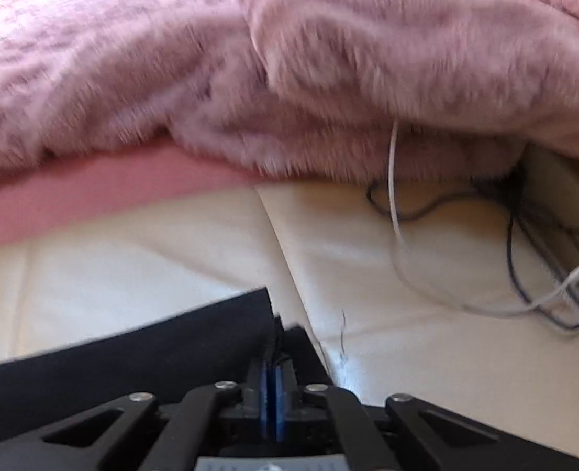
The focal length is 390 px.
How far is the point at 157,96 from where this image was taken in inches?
11.34

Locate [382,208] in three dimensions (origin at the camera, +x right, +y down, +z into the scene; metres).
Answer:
(0.065, -0.020, 0.270)

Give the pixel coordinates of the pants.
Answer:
[66, 384]

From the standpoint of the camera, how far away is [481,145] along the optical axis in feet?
0.900

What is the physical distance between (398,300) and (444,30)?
0.525 feet

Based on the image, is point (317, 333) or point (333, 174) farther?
point (333, 174)

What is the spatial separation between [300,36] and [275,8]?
29mm

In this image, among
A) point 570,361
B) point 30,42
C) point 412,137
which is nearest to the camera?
point 570,361

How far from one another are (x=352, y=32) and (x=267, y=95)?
9.0 centimetres

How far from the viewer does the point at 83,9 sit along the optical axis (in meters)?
0.698

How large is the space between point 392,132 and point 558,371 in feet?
0.612

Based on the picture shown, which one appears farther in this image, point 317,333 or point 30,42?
point 30,42

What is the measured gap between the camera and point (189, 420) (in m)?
0.072

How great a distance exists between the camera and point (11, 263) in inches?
9.69

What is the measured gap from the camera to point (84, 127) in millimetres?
292

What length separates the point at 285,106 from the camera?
26.1 centimetres

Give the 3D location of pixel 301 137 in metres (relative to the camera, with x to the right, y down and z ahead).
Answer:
(0.009, -0.070, 0.273)

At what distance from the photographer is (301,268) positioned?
237 mm
